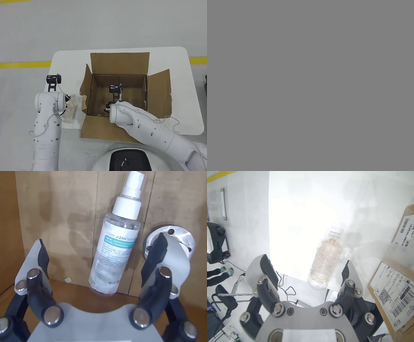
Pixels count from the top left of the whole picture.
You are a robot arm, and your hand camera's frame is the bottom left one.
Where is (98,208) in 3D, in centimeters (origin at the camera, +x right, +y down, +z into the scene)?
(-0.7, -5.7, 13.3)

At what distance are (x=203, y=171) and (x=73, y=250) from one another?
0.173 m

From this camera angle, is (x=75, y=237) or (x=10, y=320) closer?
(x=10, y=320)

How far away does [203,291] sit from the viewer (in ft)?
0.516

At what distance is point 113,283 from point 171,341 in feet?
0.255

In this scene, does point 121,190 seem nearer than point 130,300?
Yes

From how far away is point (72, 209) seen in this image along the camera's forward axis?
0.453ft

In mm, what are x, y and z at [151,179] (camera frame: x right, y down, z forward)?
(50, -79, 110)

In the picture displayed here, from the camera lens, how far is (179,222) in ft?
0.408

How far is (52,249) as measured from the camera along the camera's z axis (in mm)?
170

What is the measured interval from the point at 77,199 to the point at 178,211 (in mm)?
114

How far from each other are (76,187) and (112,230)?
0.233 feet

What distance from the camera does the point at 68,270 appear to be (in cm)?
18.1

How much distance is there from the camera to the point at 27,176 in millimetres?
128

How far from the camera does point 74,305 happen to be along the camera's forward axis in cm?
16.0

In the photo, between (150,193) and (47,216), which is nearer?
(150,193)

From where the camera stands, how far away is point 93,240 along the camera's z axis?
0.153 meters

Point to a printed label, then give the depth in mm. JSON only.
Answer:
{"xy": [116, 248], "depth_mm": 116}
